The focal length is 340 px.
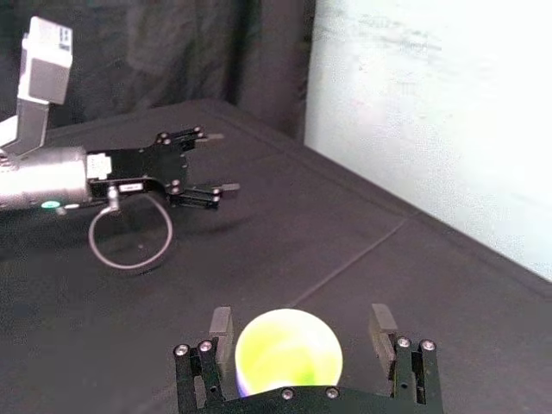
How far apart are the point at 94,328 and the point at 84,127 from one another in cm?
49.6

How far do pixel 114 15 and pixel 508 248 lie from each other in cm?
89.5

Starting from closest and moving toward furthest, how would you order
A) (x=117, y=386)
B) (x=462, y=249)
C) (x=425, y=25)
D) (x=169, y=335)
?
1. (x=117, y=386)
2. (x=169, y=335)
3. (x=462, y=249)
4. (x=425, y=25)

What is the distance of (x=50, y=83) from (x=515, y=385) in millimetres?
450

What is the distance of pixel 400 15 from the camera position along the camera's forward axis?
0.69m

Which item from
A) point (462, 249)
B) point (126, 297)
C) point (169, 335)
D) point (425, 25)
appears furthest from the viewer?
point (425, 25)

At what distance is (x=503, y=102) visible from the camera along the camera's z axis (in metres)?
0.60

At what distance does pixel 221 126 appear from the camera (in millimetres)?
706

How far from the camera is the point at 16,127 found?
0.26m

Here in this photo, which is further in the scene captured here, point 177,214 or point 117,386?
point 177,214

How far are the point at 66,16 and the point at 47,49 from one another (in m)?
0.50

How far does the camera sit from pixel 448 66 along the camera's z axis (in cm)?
65.2

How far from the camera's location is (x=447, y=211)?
30.07 inches

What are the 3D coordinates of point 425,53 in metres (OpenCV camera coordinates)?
(0.294, -0.320, 0.678)

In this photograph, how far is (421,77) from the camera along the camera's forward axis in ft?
2.30

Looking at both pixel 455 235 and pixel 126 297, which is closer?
pixel 126 297

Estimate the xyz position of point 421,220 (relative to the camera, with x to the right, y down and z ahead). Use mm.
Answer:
(204, 11, 486)

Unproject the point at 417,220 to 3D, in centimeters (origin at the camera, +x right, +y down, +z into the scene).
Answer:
(19.7, 1.1, 48.6)

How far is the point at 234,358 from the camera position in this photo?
312 millimetres

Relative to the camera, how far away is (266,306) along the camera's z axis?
0.36m

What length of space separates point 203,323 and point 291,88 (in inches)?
26.77

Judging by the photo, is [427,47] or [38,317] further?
[427,47]
